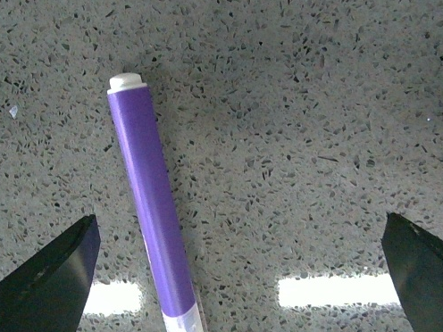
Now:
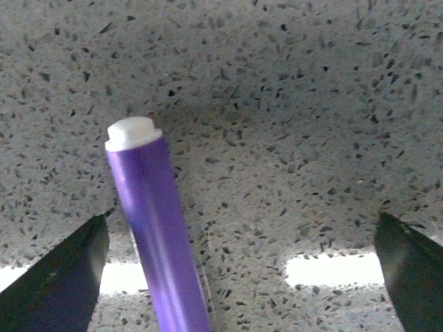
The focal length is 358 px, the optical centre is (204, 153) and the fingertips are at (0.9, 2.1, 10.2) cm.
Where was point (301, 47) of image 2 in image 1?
[243, 28]
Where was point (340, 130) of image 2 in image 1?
[273, 87]
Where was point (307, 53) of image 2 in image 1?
[247, 32]
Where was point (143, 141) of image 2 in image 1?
[134, 86]
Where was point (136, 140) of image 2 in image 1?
[129, 85]
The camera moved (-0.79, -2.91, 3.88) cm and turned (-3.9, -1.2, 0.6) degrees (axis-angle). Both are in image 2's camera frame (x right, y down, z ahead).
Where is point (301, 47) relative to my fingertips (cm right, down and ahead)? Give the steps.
Match in image 1: (243, 28)
Lens distortion: small
Without the rotation = (243, 28) rotated by (3.9, 1.2, -0.6) degrees = (250, -1)
Parallax in x = 250 - 301 = -51 px
Pixels from centre = 250 - 204 = 46 px
Depth = (focal length * move right - pixels from centre * move ahead) / parallax = (358 * (-0.79) - 46 * 3.88) / (-51) = (-282.82 - 178.48) / (-51) = -461.3 / (-51) = 9.0 cm
Right of the camera = (x - centre x) * depth / focal length = (301 - 204) * 9.0 / 358 = 2.4 cm
Down from the camera = (y - centre y) * depth / focal length = (47 - 153) * 9.0 / 358 = -2.7 cm
From the fingertips = (right, down, depth) - fingertips = (2.4, -2.7, 9.0) - (0.9, 2.1, 10.2) = (1.5, -4.8, -1.2) cm
Between the fingers? no
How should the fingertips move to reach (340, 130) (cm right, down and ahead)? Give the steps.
Match in image 1: (273, 87)
Lens distortion: small
Without the rotation = (273, 87) rotated by (3.9, 1.2, -0.6) degrees = (281, 60)
Parallax in y = 60 - 130 = -70 px
Pixels from centre = 60 - 153 = -93 px
Depth = (focal length * move down - pixels from centre * move ahead) / parallax = (358 * (-2.91) - (-93) * 3.88) / (-70) = (-1041.78 - (-360.84)) / (-70) = -680.94 / (-70) = 9.7 cm
Right of the camera = (x - centre x) * depth / focal length = (340 - 204) * 9.7 / 358 = 3.7 cm
Down from the camera = (y - centre y) * depth / focal length = (130 - 153) * 9.7 / 358 = -0.6 cm
From the fingertips = (right, down, depth) - fingertips = (3.7, -0.6, 9.7) - (0.9, 2.1, 10.2) = (2.8, -2.7, -0.5) cm
Between the fingers? no
